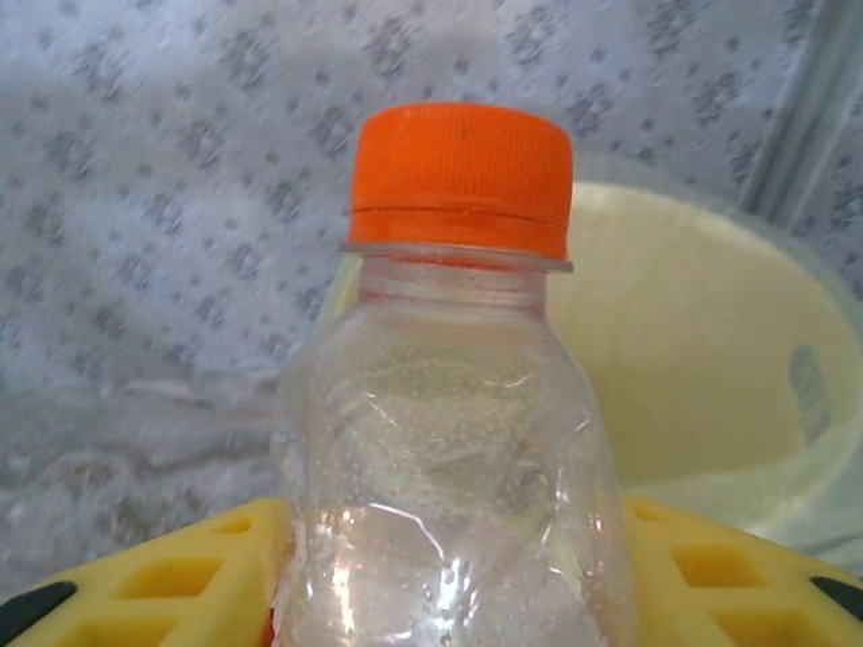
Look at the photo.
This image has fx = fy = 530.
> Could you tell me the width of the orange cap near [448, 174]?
21 mm
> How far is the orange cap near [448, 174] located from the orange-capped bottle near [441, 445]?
39 mm
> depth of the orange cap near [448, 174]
77 mm
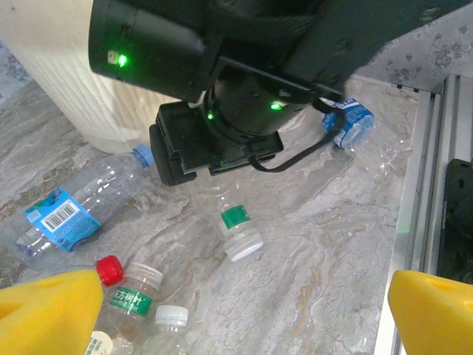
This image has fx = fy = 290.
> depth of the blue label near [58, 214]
328 mm
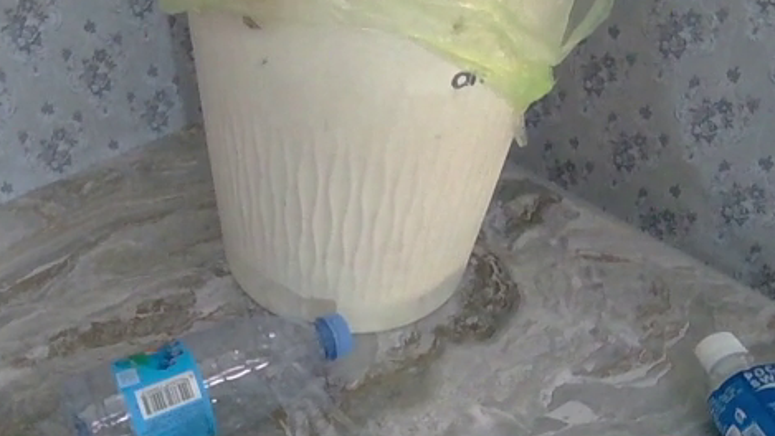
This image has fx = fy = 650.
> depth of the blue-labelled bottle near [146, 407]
390 mm
